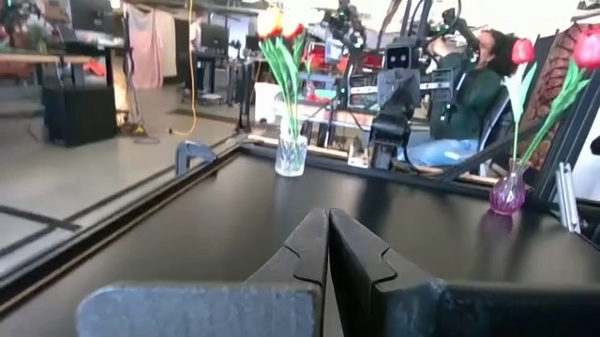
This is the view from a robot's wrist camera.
[INFO] range to the surface at (443, 109): 1.77 m.
[INFO] the surface at (128, 192) camera distance: 2.32 m.
[INFO] viewer distance to the surface at (507, 272): 0.42 m.
[INFO] range to the surface at (259, 145): 0.82 m.
[INFO] camera range to the surface at (104, 189): 2.30 m.
[INFO] sensor-to-surface at (226, 47) distance: 5.07 m.
[INFO] the surface at (512, 246) distance from viewpoint: 0.49 m.
